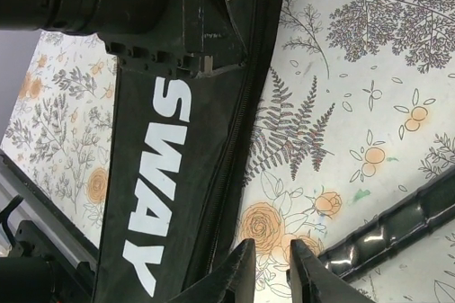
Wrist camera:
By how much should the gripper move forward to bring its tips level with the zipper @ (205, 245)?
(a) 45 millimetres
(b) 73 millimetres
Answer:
b
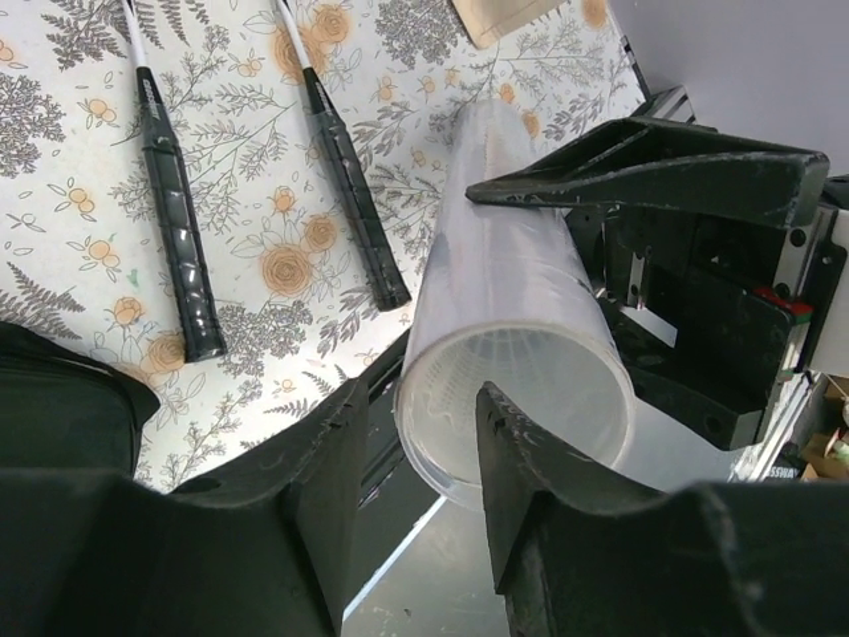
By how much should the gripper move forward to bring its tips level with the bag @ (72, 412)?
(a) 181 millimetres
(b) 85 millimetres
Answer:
b
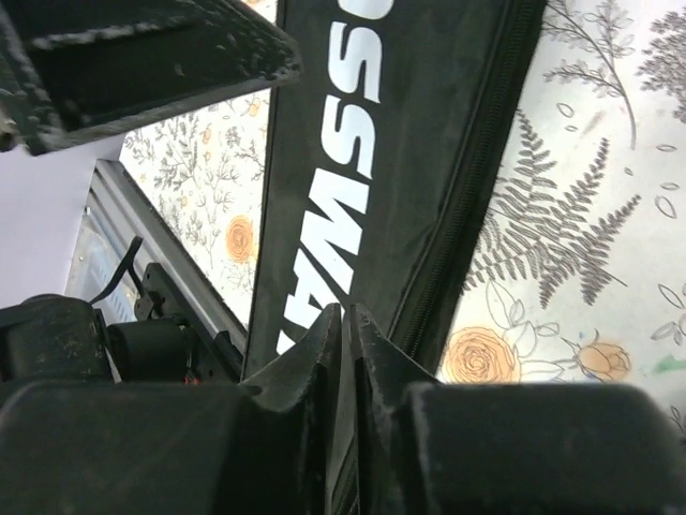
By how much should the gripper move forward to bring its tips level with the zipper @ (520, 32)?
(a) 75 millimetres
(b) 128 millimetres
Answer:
b
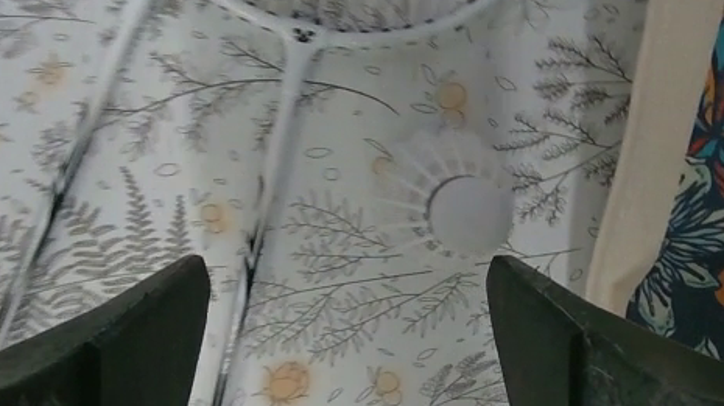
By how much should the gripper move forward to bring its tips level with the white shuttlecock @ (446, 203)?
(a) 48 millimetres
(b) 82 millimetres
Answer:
a
